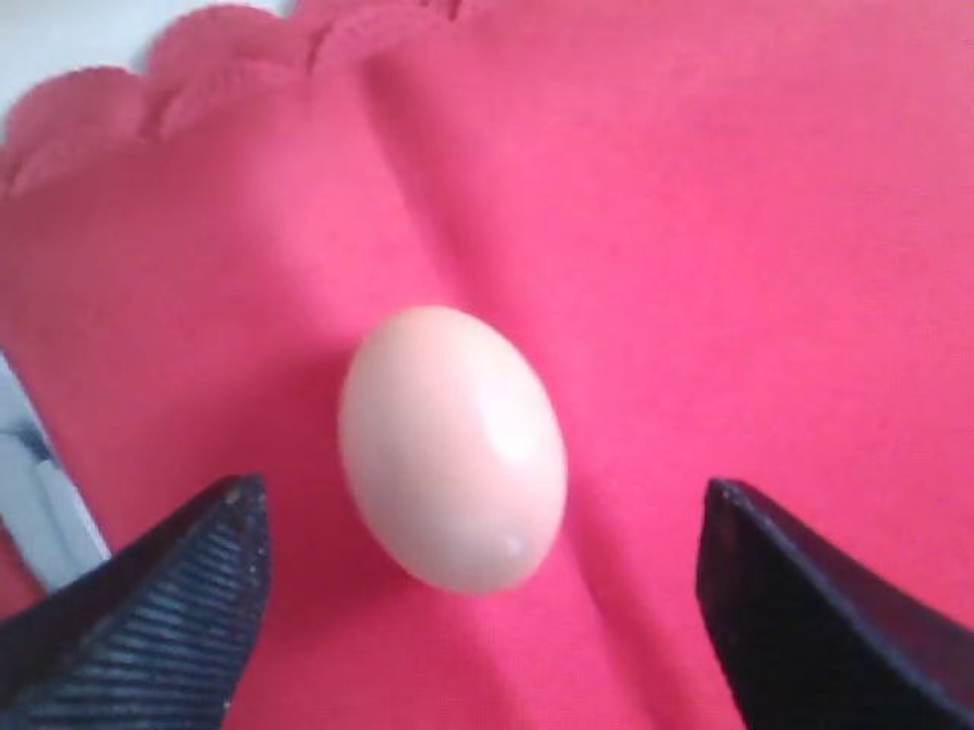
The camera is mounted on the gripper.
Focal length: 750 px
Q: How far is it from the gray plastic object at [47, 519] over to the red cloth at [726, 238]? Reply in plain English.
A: The distance is about 16.2 centimeters.
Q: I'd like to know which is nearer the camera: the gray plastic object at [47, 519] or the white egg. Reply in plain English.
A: The nearer one is the white egg.
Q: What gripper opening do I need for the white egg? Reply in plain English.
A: 4.1 centimeters
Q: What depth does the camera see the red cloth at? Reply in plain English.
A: I'd estimate 18.2 centimeters.
